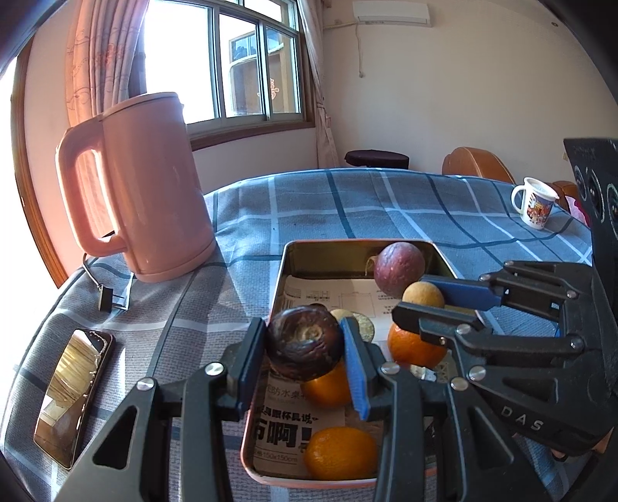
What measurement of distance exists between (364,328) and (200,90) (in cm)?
147.5

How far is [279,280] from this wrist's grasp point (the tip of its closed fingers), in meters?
0.06

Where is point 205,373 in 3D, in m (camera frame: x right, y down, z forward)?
(-0.035, 0.039, 0.074)

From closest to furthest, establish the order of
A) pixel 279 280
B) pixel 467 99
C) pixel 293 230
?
pixel 279 280 → pixel 293 230 → pixel 467 99

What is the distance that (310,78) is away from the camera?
1772 mm

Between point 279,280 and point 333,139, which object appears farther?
point 333,139

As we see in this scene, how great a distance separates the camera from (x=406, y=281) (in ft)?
0.61

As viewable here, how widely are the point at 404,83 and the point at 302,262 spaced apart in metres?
2.54

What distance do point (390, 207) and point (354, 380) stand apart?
0.35 meters

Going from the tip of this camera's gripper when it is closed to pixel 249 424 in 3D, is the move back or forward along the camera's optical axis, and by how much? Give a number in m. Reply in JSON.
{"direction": "back", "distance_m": 0.040}

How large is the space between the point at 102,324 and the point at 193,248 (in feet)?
0.50

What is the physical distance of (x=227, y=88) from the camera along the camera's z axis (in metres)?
1.15

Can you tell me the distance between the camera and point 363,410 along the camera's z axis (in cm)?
6.7

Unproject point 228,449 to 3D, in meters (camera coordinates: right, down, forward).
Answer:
(-0.046, 0.116, 0.109)

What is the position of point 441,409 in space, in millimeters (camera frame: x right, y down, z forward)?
(48, 50, 60)

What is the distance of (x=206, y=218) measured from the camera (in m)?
0.30

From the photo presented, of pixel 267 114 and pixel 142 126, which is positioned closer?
pixel 142 126

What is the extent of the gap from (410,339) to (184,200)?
28.0 cm

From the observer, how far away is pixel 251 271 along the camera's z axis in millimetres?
263

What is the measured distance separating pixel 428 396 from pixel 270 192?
1.211 ft

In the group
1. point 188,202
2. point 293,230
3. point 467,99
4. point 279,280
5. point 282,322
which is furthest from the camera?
point 467,99

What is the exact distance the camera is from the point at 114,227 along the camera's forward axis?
0.726 ft

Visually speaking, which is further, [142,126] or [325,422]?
[142,126]

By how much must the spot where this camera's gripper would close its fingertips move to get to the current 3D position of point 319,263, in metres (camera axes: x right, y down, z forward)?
(0.017, -0.035, 0.103)

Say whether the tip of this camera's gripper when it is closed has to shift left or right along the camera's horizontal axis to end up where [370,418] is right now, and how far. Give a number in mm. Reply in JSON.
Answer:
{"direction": "right", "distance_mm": 23}

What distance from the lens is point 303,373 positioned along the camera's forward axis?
101 mm

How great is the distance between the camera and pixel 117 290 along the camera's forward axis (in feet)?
0.80
